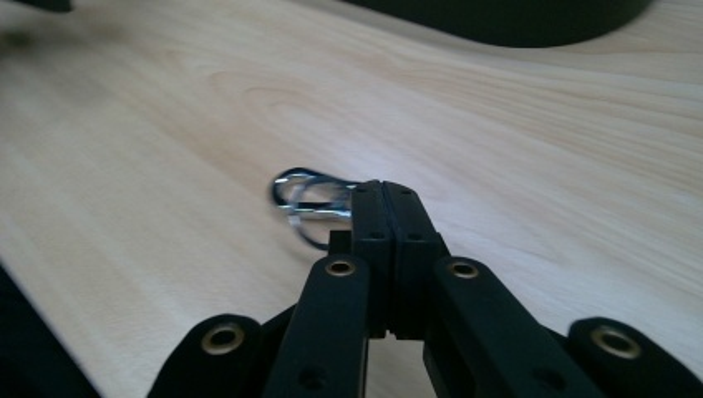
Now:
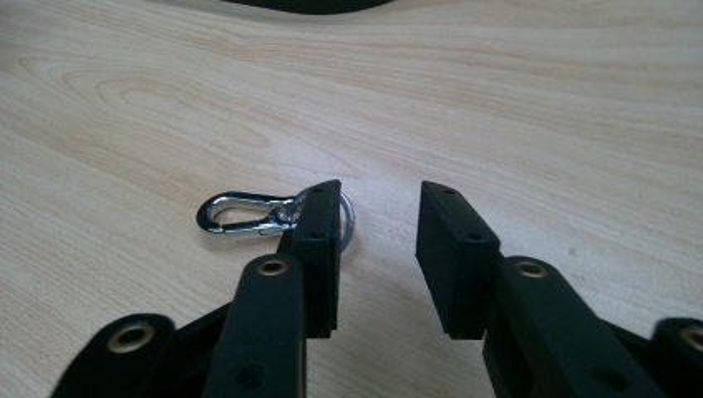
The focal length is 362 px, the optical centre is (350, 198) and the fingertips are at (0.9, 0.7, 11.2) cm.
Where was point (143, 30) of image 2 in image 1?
[294, 37]
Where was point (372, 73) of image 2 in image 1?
[566, 129]
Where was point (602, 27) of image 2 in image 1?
out of view
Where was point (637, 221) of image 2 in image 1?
out of view
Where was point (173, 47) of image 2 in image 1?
[327, 60]
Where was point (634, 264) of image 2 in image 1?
out of view
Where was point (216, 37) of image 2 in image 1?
[375, 55]
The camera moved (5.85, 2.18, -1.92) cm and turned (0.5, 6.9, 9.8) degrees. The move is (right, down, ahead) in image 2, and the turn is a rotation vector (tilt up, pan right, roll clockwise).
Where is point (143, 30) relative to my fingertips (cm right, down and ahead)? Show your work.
Same point in image 1: (294, 37)
Lens distortion: small
With the camera's turn undone = (294, 37) rotated by (-0.5, -6.9, -9.8) degrees = (221, 52)
Shift in x = 221 − 143 = 78 px
Pixels from centre = 221 − 350 = -129 px
Depth = (focal length × move right − pixels from centre × move ahead) ÷ shift = (362 × 5.85 − (-129) × (-1.92)) ÷ 78 = (2117.7 − 247.68) ÷ 78 = 1870.02 ÷ 78 = 24.0 cm
Right of the camera ≈ -13.9 cm
Down from the camera ≈ -11.3 cm
From the fingertips = (right, down, depth) − fingertips = (-13.9, -11.3, 24.0) − (0.9, 0.7, 11.2) = (-14.8, -12.0, 12.8) cm
If I closed now, would that point be between the fingertips? no
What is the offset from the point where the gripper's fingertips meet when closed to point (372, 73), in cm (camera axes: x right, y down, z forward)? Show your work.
Same point in image 1: (566, 129)
Lens distortion: small
With the camera's turn undone = (566, 129) rotated by (-0.5, -6.9, -9.8) degrees = (497, 106)
Shift in x = 497 − 372 = 125 px
Pixels from centre = 497 − 350 = 147 px
Depth = (focal length × move right − pixels from centre × move ahead) ÷ shift = (362 × 5.85 − 147 × (-1.92)) ÷ 125 = (2117.7 − (-282.24)) ÷ 125 = 2399.94 ÷ 125 = 19.2 cm
Right of the camera = (x − centre x) × depth ÷ focal length = (372 − 350) × 19.2 ÷ 362 = 1.2 cm
Down from the camera = (y − centre y) × depth ÷ focal length = (73 − 198) × 19.2 ÷ 362 = -6.6 cm
From the fingertips = (right, down, depth) − fingertips = (1.2, -6.6, 19.2) − (0.9, 0.7, 11.2) = (0.3, -7.3, 8.0) cm
If I closed now, would that point be between the fingertips? no
